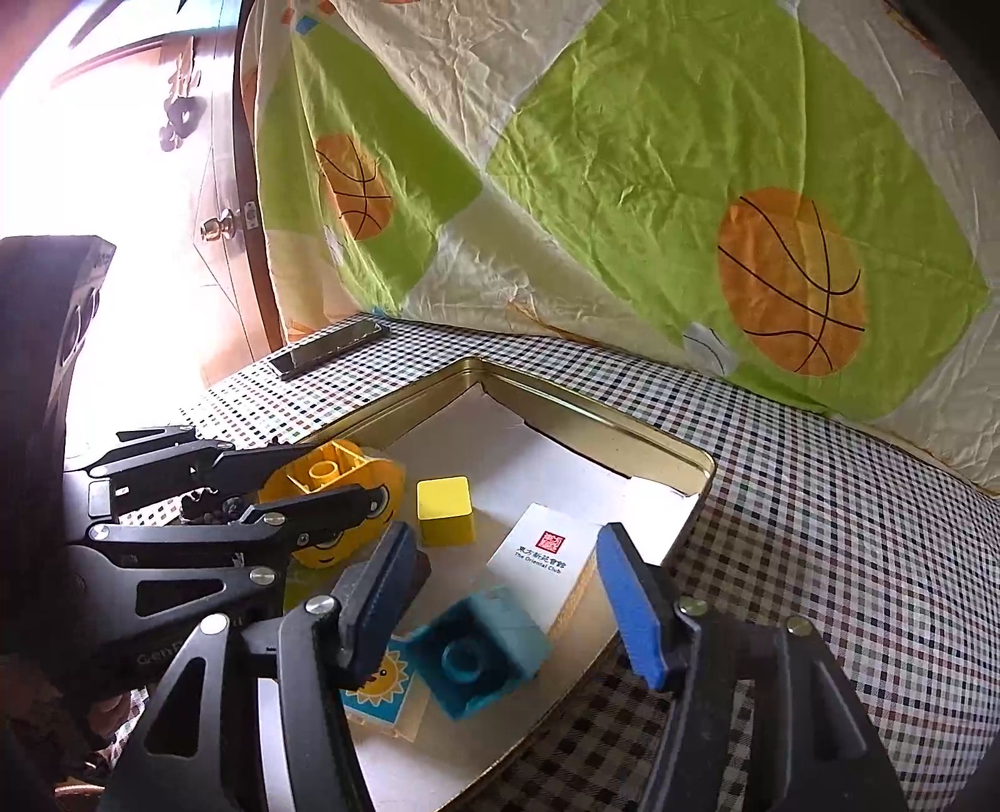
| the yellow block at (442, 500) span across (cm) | 2.9 |
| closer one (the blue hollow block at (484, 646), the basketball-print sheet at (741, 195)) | blue hollow block |
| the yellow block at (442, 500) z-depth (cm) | 20.1 |
